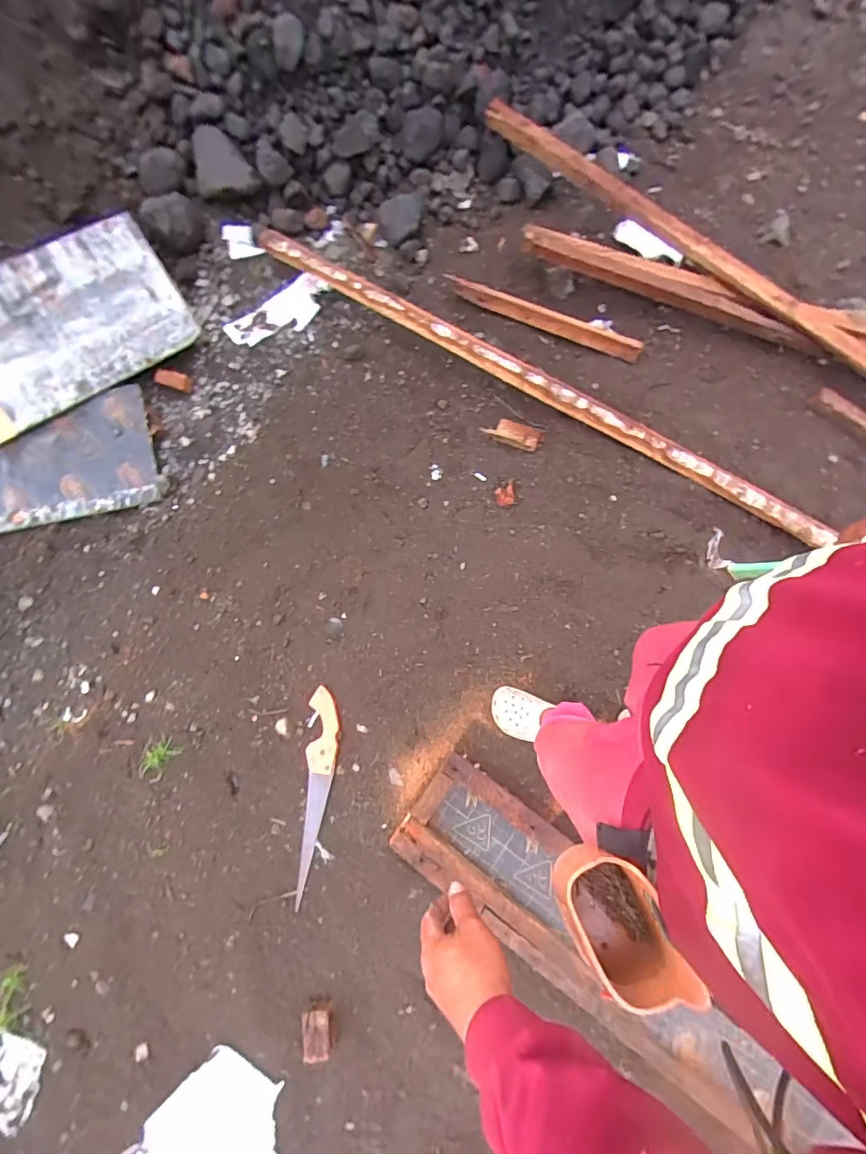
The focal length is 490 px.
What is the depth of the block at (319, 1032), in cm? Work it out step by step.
Endpoints: (316, 1007), (317, 1064)
Real span ≈ 12.2 cm
Span in the image = sqrt((317 - 316)^2 + (1064 - 1007)^2) = 57 px
Distance = focal length * real span / span in the image = 490 * 12.2 / 57 = 104.9 cm
